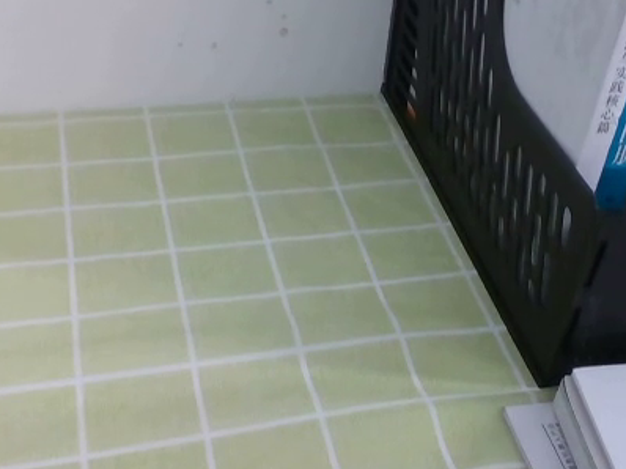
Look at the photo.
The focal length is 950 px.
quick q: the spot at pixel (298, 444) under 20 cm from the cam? No
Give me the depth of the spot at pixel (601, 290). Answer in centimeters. Maybe 40.2 cm.
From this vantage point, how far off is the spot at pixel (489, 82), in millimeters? It's about 478 mm away.
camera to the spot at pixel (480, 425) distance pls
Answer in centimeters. Close to 42.2 cm.
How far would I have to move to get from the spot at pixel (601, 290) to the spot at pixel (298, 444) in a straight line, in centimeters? roughly 14.5 cm
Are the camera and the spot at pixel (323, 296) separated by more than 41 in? No
